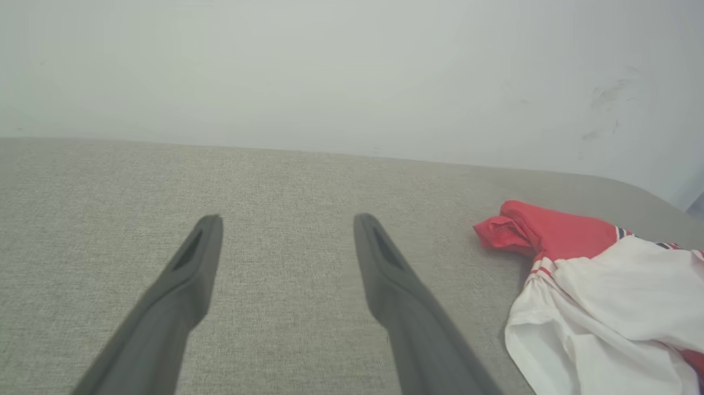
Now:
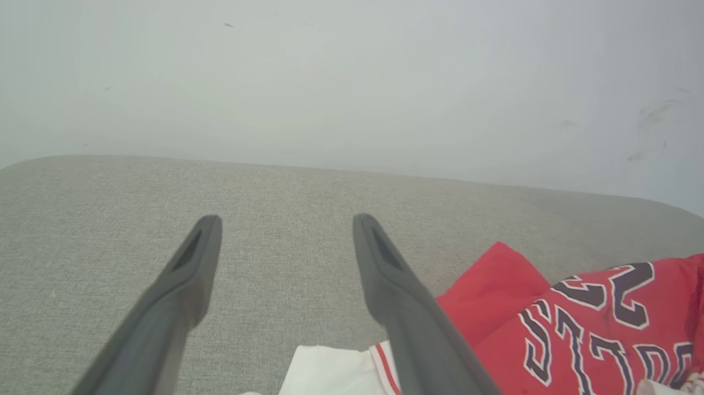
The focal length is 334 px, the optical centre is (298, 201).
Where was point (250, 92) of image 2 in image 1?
[199, 70]
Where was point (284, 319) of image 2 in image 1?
[219, 306]
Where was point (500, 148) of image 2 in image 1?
[460, 129]
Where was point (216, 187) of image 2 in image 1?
[156, 169]
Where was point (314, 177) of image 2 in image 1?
[266, 157]
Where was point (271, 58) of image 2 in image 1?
[220, 32]
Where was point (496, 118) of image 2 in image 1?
[455, 98]
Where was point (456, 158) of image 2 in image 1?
[416, 140]
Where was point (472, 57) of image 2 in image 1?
[430, 34]
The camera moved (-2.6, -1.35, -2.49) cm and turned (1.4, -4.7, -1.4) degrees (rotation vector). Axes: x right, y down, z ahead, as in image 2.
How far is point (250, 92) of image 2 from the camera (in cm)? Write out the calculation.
Match in image 1: (199, 70)
Lens distortion: small
With the camera's turn undone = (199, 70) rotated by (-1.4, 4.7, 1.4) degrees = (232, 80)
Parallax in x = 232 - 250 = -18 px
Pixels from centre = 232 - 298 = -66 px
Depth = (focal length * move right - pixels from centre * move ahead) / parallax = (334 * (-2.6) - (-66) * (-2.49)) / (-18) = (-868.4 - 164.34) / (-18) = -1032.74 / (-18) = 57.4 cm
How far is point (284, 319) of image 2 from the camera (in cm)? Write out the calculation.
Match in image 1: (219, 306)
Lens distortion: small
With the camera's turn undone = (219, 306) rotated by (-1.4, 4.7, 1.4) degrees = (244, 312)
Parallax in x = 244 - 284 = -40 px
Pixels from centre = 244 - 298 = -54 px
Depth = (focal length * move right - pixels from centre * move ahead) / parallax = (334 * (-2.6) - (-54) * (-2.49)) / (-40) = (-868.4 - 134.46) / (-40) = -1002.86 / (-40) = 25.1 cm
